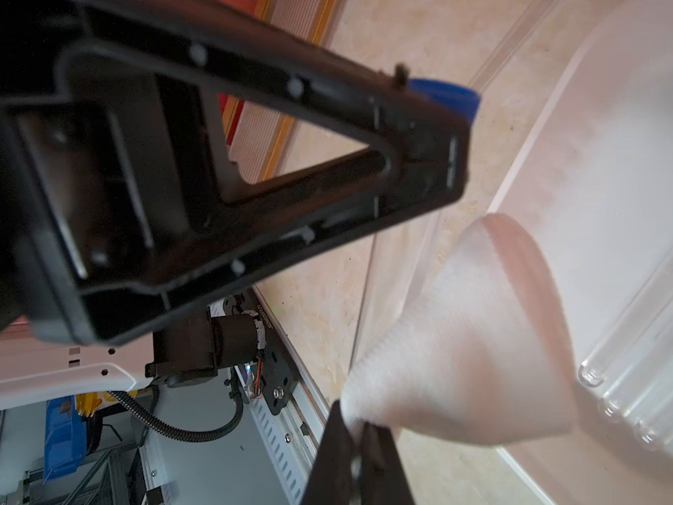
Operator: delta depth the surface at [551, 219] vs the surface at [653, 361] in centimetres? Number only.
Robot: 3.8
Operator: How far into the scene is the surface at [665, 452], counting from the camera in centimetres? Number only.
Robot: 19.6
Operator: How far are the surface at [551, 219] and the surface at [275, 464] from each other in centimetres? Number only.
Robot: 42.6
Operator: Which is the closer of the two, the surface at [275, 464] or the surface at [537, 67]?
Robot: surface at [537, 67]
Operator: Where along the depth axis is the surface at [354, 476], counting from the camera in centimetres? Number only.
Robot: 7.8
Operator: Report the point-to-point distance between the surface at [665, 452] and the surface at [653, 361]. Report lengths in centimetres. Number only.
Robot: 4.5
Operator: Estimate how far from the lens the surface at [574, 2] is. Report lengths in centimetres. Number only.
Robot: 22.7
